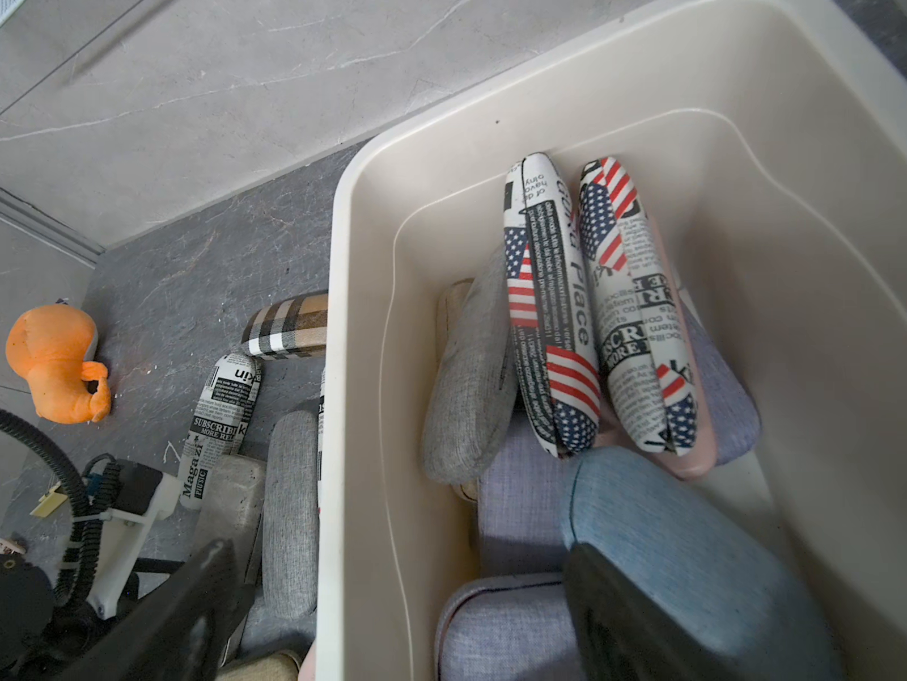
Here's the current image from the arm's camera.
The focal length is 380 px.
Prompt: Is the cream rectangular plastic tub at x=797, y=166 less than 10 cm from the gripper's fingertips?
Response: nope

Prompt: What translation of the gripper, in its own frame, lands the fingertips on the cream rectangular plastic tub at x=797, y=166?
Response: right by 16.6 cm; up by 7.7 cm; forward by 11.5 cm

